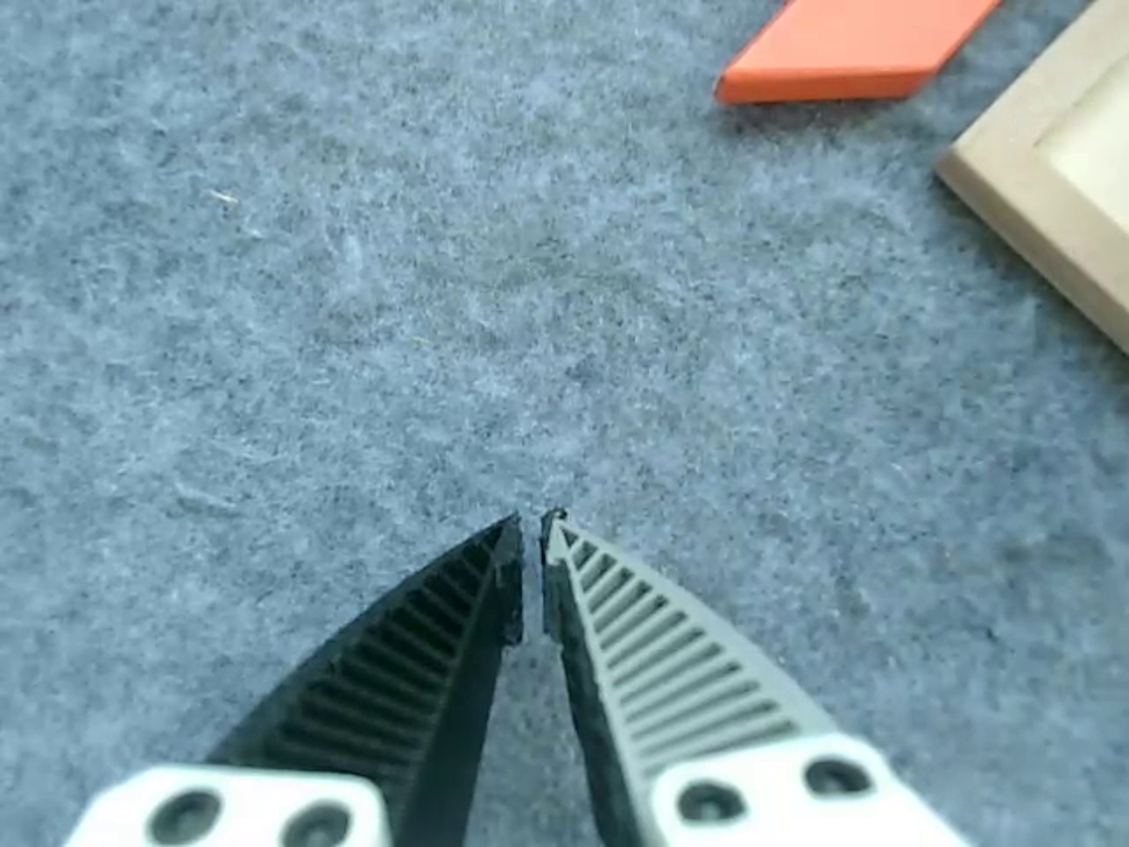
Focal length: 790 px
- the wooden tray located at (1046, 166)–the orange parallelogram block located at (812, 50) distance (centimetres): 4
